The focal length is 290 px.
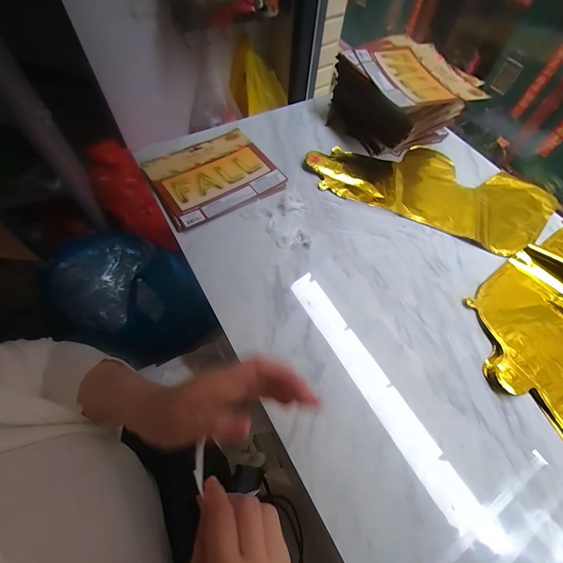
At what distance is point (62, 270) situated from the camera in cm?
77.5

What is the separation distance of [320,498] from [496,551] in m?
0.178

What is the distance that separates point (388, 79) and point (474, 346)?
0.457m

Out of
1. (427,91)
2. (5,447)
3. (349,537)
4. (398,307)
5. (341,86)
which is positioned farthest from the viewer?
(341,86)

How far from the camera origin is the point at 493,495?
304mm

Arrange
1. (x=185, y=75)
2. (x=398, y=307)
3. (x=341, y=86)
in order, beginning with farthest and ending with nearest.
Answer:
(x=185, y=75) > (x=341, y=86) > (x=398, y=307)

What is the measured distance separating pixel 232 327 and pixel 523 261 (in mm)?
452

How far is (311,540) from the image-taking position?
15.14 inches

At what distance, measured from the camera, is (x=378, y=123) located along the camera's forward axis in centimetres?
52.2

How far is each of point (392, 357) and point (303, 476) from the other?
0.571ft

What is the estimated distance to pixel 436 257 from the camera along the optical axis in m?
0.454

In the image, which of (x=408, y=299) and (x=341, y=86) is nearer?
(x=408, y=299)

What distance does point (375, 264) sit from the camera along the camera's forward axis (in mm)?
437

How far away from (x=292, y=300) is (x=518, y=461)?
31.2 centimetres

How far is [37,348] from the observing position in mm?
361

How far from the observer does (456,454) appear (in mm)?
321

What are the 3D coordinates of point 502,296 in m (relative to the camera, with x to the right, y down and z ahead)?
(0.320, 0.022, 0.416)

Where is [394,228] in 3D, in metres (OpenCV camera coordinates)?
(0.184, -0.087, 0.469)

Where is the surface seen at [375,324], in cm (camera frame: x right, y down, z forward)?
(12.8, 5.8, 39.0)

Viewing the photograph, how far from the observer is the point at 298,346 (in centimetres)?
37.3

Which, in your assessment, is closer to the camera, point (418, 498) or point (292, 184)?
point (418, 498)

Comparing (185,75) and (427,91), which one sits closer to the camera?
(427,91)

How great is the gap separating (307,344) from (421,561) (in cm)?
23.5
